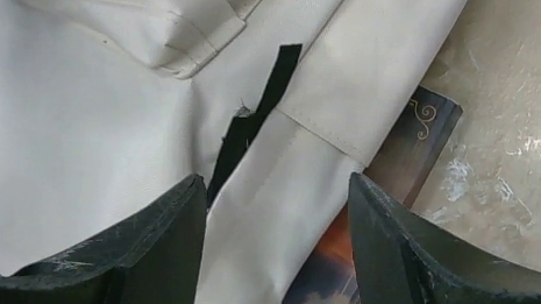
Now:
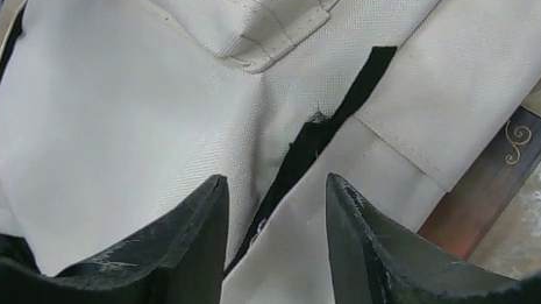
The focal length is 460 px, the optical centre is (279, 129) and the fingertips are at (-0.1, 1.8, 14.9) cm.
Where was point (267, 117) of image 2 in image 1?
[200, 117]
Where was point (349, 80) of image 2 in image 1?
[266, 77]
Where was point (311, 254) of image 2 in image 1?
[252, 236]
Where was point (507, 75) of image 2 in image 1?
[403, 60]
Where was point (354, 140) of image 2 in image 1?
[279, 129]
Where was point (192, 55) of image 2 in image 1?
[131, 70]
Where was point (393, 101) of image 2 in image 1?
[309, 93]
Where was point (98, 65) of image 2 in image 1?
[50, 93]
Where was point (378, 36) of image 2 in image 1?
[289, 37]
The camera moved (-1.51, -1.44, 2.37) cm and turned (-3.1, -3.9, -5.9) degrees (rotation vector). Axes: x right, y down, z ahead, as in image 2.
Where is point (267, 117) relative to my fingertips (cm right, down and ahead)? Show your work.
In image 1: (200, 117)
Lens distortion: small
Corrected for the turn = (200, 117) rotated by (3.1, 3.9, 5.9) degrees = (235, 86)
Disparity in x = 235 - 267 = -32 px
Pixels from centre = 235 - 279 = -44 px
Depth = (focal length * move right - pixels from centre * move ahead) / disparity = (460 * (-1.51) - (-44) * 2.37) / (-32) = (-694.6 - (-104.28)) / (-32) = -590.32 / (-32) = 18.4 cm
Right of the camera = (x - centre x) * depth / focal length = (267 - 279) * 18.4 / 460 = -0.5 cm
Down from the camera = (y - centre y) * depth / focal length = (117 - 129) * 18.4 / 460 = -0.5 cm
From the fingertips = (right, down, depth) - fingertips = (-0.5, -0.5, 18.4) - (-0.1, 1.8, 14.9) = (-0.4, -2.3, 3.5) cm
Between the fingers? no
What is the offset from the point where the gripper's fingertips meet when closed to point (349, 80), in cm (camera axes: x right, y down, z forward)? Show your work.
In image 1: (266, 77)
Lens distortion: small
Corrected for the turn = (266, 77) rotated by (3.1, 3.9, 5.9) degrees = (304, 52)
Disparity in x = 304 - 349 = -45 px
Pixels from centre = 304 - 279 = 25 px
Depth = (focal length * move right - pixels from centre * move ahead) / disparity = (460 * (-1.51) - 25 * 2.37) / (-45) = (-694.6 - 59.25) / (-45) = -753.85 / (-45) = 16.8 cm
Right of the camera = (x - centre x) * depth / focal length = (349 - 279) * 16.8 / 460 = 2.6 cm
Down from the camera = (y - centre y) * depth / focal length = (80 - 129) * 16.8 / 460 = -1.8 cm
From the fingertips = (right, down, depth) - fingertips = (2.6, -1.8, 16.8) - (-0.1, 1.8, 14.9) = (2.7, -3.6, 1.9) cm
Between the fingers? no
